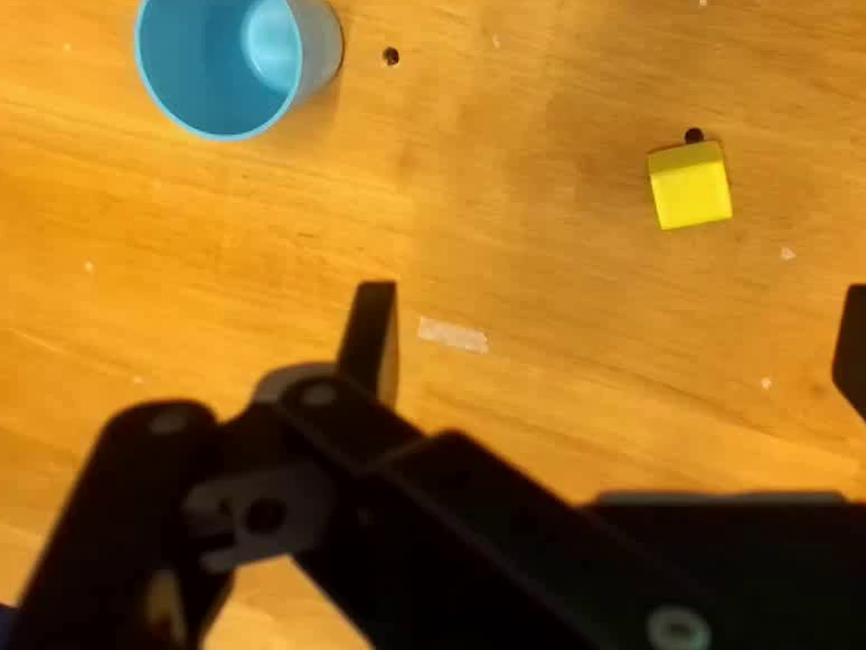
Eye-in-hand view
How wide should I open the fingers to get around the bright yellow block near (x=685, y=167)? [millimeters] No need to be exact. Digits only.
31

